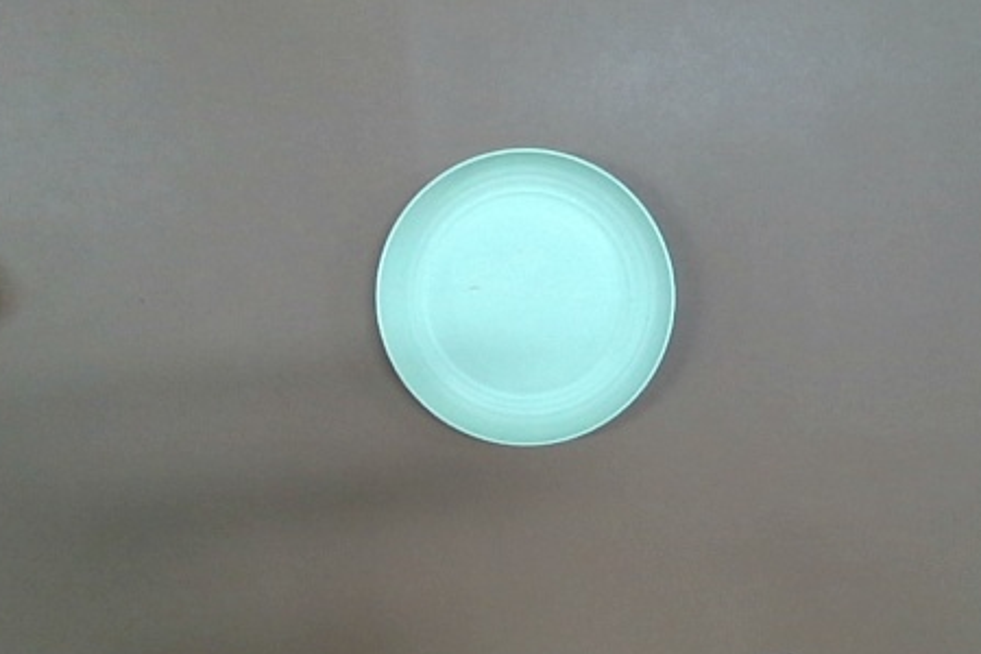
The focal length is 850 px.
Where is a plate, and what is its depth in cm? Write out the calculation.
Pixel: (524, 277)
Edge pixels: (378, 297), (674, 297)
Size in pixels = 674 - 378 = 296 px
True size ≈ 22.5 cm
Distance = focal length * true size / size in pixels = 850 * 22.5 / 296 = 64.6 cm
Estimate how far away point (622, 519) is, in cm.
69.6
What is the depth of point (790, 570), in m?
0.707
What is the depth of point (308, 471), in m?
0.684
